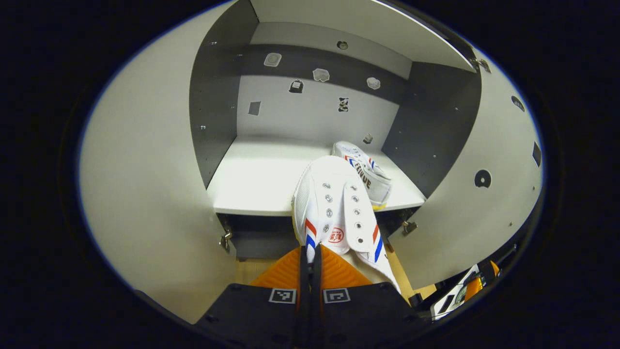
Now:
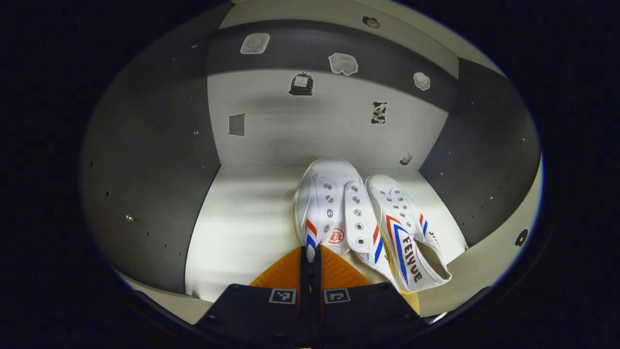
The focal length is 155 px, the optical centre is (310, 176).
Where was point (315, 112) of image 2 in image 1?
[303, 103]
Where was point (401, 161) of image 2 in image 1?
[364, 140]
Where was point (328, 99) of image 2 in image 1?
[311, 95]
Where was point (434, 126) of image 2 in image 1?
[386, 114]
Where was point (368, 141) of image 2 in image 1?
[337, 123]
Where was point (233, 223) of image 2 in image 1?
[249, 160]
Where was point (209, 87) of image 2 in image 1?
[240, 83]
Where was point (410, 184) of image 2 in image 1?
[370, 154]
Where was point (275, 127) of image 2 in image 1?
[278, 111]
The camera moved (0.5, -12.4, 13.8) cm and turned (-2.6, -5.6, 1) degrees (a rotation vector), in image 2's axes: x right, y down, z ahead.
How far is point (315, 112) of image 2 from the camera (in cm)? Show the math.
In image 1: (303, 103)
Lens distortion: too large to triangulate
Depth ≈ 23.0 cm
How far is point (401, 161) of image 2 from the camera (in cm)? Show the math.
In image 1: (364, 140)
Lens distortion: too large to triangulate
Depth ≈ 32.6 cm
